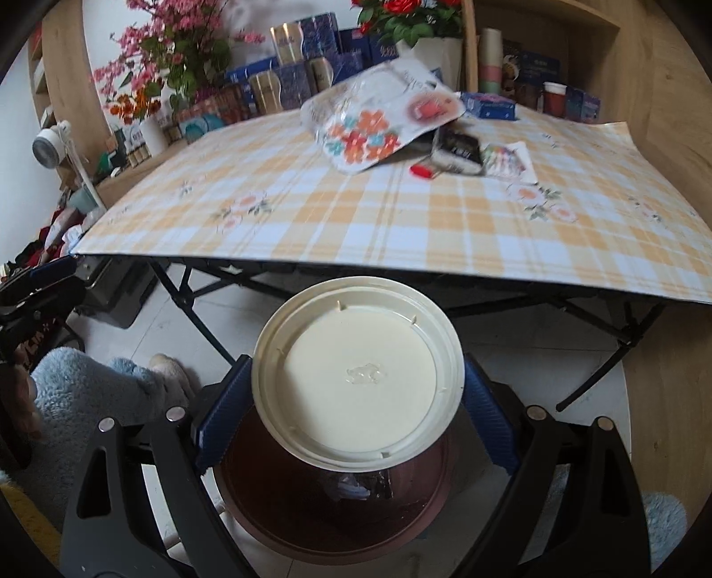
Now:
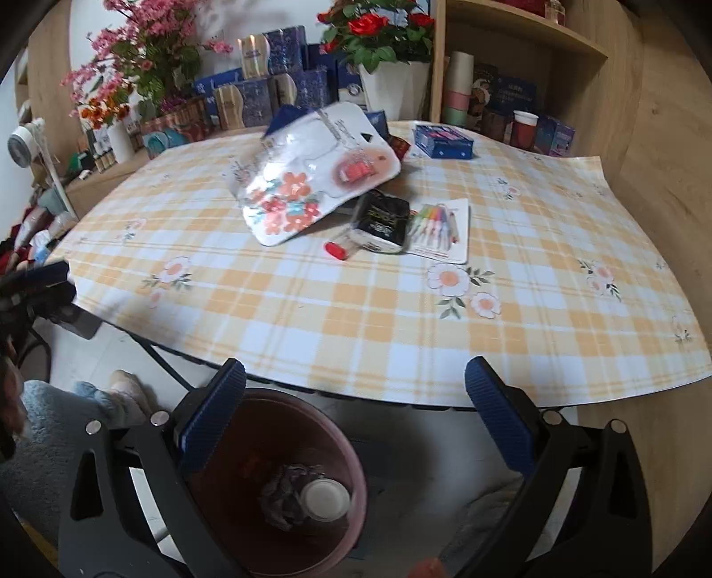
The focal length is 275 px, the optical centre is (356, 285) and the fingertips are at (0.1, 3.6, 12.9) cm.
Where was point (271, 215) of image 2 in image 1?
[351, 147]
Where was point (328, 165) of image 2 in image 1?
[402, 105]
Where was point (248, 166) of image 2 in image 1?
[324, 107]
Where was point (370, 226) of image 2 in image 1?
[451, 149]
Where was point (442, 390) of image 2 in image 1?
[552, 270]
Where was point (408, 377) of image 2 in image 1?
[519, 259]
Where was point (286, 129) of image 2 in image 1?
[356, 78]
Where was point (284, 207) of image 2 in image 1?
[363, 140]
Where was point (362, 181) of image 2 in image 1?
[435, 118]
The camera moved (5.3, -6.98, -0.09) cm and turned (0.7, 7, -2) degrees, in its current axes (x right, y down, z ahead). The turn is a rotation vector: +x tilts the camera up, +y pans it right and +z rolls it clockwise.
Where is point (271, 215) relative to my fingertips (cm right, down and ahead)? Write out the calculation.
Match in image 1: (351, 147)
Lens distortion: too large to triangulate
Depth by eye: about 25.9 cm
Right of the camera: about -8.5 cm
Down from the camera: about -7.0 cm
Offset = (right, down, depth) - fingertips = (-8.5, -7.0, 25.9) - (0.1, 3.6, 12.9) = (-8.6, -10.6, 13.0) cm
Would closing now pinch that exact spot? no
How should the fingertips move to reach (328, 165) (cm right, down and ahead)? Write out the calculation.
Match in image 1: (402, 105)
Lens distortion: too large to triangulate
Depth by eye: about 25.5 cm
Right of the camera: about -2.8 cm
Down from the camera: about -11.9 cm
Offset = (right, down, depth) - fingertips = (-2.8, -11.9, 25.5) - (0.1, 3.6, 12.9) = (-2.9, -15.5, 12.6) cm
Would closing now pinch that exact spot? no
